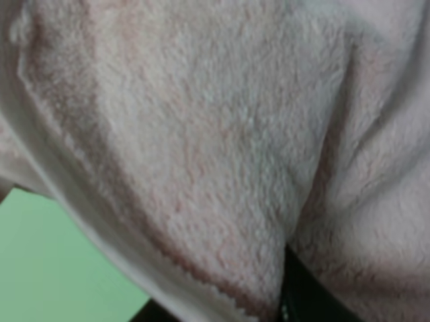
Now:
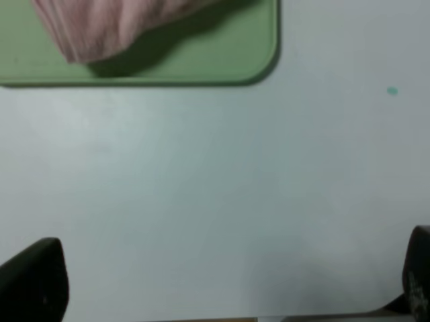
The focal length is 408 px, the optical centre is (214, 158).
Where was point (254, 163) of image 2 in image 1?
out of view
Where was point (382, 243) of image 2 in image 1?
out of view
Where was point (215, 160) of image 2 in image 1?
out of view
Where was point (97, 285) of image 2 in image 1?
out of view
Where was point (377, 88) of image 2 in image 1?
out of view
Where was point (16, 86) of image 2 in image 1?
out of view
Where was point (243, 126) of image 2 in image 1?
out of view
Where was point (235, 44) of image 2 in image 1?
out of view
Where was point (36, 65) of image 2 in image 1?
out of view
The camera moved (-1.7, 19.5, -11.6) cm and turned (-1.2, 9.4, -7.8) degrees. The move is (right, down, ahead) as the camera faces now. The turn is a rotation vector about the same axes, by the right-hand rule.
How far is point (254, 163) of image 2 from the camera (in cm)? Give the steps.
Same point in image 1: out of view, so can't triangulate
Estimated depth ≈ 34.9 cm
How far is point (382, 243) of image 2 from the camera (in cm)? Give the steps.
Same point in image 1: out of view, so can't triangulate
Estimated depth ≈ 34.1 cm
